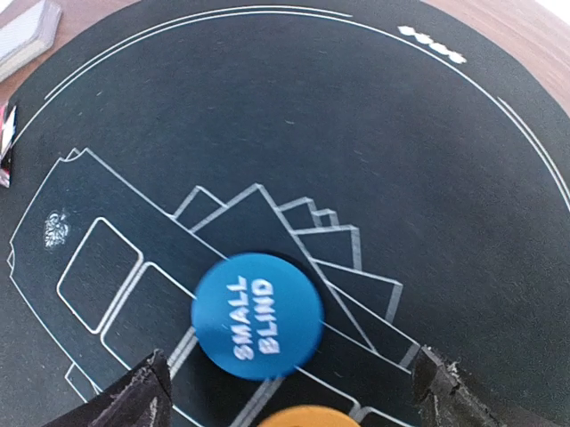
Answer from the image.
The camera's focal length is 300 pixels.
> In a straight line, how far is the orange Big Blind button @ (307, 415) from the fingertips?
24 millimetres.
